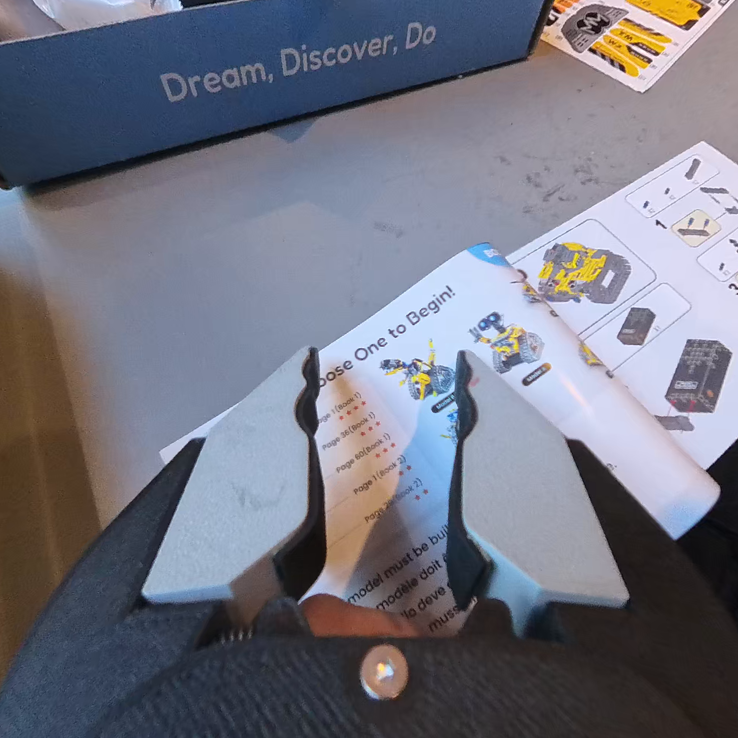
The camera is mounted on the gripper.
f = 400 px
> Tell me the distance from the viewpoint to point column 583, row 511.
72 millimetres
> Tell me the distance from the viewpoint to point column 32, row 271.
190 millimetres
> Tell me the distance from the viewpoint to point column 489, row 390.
107 millimetres
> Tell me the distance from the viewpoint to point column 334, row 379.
172 millimetres
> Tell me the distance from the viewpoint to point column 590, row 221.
218 millimetres
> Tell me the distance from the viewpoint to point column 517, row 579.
61 millimetres
